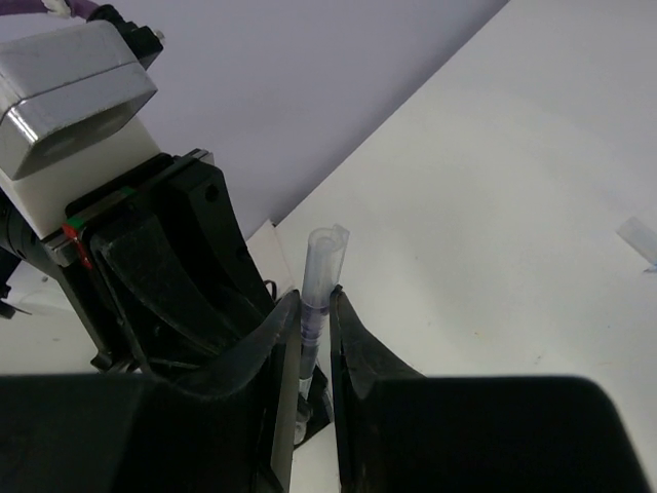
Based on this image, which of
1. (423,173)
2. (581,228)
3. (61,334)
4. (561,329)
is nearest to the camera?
(561,329)

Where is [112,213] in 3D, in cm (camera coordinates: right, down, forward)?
(-8.0, -1.3, 14.7)

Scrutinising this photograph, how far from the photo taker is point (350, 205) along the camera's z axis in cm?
56.6

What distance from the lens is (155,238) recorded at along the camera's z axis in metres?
0.152

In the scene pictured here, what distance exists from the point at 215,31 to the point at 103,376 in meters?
0.578

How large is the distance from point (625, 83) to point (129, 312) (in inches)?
18.22

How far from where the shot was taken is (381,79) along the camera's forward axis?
0.616 m

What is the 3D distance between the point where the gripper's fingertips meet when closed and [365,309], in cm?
31.1

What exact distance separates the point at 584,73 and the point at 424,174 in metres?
0.194

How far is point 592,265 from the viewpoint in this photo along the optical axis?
0.321m

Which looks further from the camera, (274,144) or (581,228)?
(274,144)

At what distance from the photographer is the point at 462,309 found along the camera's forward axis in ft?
1.237

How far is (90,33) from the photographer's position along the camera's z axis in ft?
0.378

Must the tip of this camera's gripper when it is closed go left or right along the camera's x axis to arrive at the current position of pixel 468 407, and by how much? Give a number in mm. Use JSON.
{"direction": "right", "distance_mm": 16}

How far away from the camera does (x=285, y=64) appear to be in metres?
0.566

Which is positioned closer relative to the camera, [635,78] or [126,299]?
[126,299]

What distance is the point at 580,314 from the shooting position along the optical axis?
310 mm

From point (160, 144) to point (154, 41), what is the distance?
0.495 meters

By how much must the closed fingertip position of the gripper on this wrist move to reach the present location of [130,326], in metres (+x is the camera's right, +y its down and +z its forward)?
(-0.077, 0.012, 0.017)

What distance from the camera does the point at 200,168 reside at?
172mm

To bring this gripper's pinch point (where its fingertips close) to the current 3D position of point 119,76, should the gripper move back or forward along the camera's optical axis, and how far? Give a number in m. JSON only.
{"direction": "back", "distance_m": 0.030}

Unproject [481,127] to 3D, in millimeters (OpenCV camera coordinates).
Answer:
(179, -144, 477)

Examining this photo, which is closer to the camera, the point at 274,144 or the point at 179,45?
the point at 179,45

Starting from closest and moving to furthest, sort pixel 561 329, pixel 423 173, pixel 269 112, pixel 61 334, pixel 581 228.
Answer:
pixel 561 329 < pixel 581 228 < pixel 423 173 < pixel 269 112 < pixel 61 334

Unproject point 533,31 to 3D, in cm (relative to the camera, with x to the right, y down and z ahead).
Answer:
(25.3, -27.2, 50.1)

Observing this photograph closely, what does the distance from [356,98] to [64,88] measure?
1.834ft

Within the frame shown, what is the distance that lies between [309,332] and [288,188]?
0.550m
